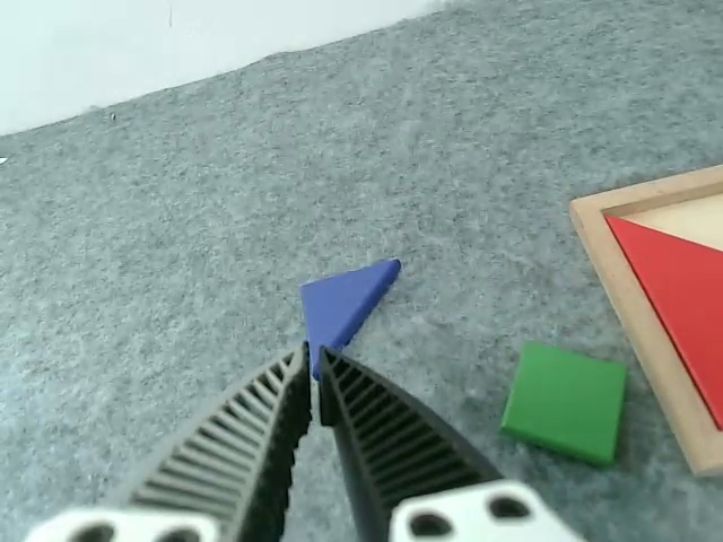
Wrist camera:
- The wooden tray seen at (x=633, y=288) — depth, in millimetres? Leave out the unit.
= 193
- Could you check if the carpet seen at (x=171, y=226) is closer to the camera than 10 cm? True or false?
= False.
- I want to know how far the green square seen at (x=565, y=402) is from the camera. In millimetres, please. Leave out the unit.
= 169
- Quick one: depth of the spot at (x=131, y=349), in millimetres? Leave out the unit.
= 236
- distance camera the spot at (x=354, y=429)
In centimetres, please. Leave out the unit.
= 9.9
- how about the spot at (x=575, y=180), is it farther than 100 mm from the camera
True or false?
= True.
